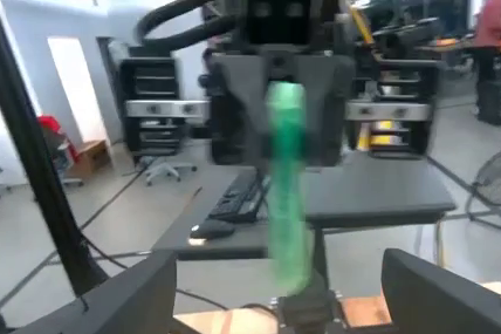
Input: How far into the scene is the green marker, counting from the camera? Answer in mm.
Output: 153 mm
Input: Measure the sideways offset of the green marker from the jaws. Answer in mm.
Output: 7 mm right
